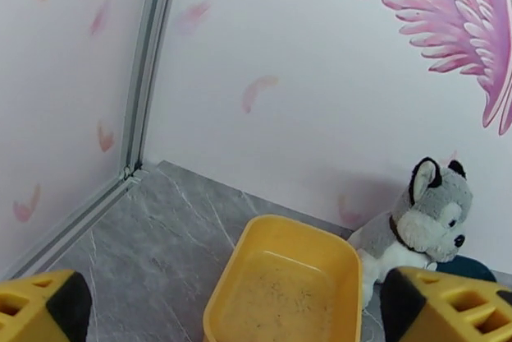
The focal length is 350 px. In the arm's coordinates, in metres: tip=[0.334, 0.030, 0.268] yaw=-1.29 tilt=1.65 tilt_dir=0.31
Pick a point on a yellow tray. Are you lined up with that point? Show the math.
Yellow tray: pixel (284, 304)
Going straight down, the gripper lands: below the picture
Error right in the picture: about 0.133 m
Error up in the picture: about 0.206 m
Picture right, in the arm's axes = (cos(yaw), sin(yaw)) = (cos(-1.29), sin(-1.29)) = (0.277, -0.961)
Picture up, in the arm's axes = (-sin(yaw), cos(yaw)) = (0.961, 0.277)
Move = error right * picture right + error up * picture up = 0.133 * (0.277, -0.961) + 0.206 * (0.961, 0.277) = (0.235, -0.071) m
New position = tip + move = (0.334, 0.030) + (0.235, -0.071) = (0.569, -0.041) m
Length of the move = sqrt(0.235^2 + (-0.071)^2) = 0.245 m
Lined up (within 0.02 m)? 0.245 >= 0.02, so no
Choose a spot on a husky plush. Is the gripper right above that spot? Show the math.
Husky plush: pixel (421, 234)
Going straight down, the gripper lands: below the picture
Error right in the picture: about 0.255 m
Error up in the picture: about 0.202 m
Picture right, in the arm's axes = (cos(yaw), sin(yaw)) = (cos(-1.29), sin(-1.29)) = (0.277, -0.961)
Picture up, in the arm's axes = (-sin(yaw), cos(yaw)) = (0.961, 0.277)
Move = error right * picture right + error up * picture up = 0.255 * (0.277, -0.961) + 0.202 * (0.961, 0.277) = (0.265, -0.189) m
New position = tip + move = (0.334, 0.030) + (0.265, -0.189) = (0.599, -0.159) m
Length of the move = sqrt(0.265^2 + (-0.189)^2) = 0.325 m
Lined up (within 0.02 m)? 0.325 >= 0.02, so no
